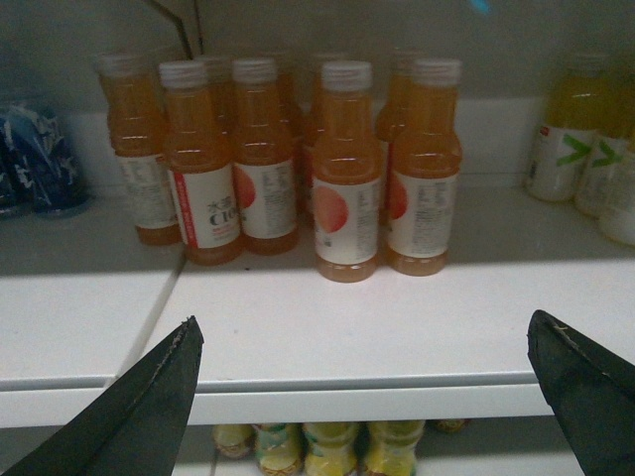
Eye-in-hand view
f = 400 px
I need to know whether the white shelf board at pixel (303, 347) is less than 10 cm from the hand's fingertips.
No
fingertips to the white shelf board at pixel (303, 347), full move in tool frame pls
2.7 cm to the left, 16.5 cm down, 16.3 cm forward
